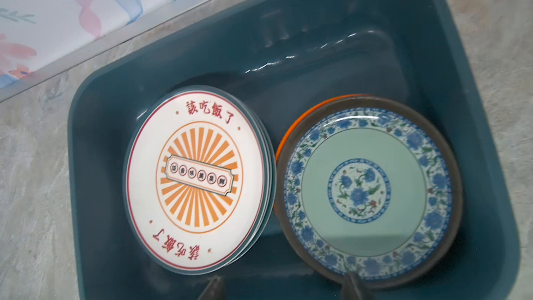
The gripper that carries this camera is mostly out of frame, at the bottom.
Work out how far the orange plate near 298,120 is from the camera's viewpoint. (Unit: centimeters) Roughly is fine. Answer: 23 centimetres
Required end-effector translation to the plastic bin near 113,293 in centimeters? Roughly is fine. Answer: 18 centimetres to the left, 14 centimetres down, 10 centimetres forward
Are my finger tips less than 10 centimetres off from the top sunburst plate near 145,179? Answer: no
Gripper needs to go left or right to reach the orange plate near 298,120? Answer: right
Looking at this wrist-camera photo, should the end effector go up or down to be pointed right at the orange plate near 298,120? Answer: up
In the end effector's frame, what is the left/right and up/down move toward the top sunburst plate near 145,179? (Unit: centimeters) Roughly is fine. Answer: 16 centimetres to the left, 6 centimetres down
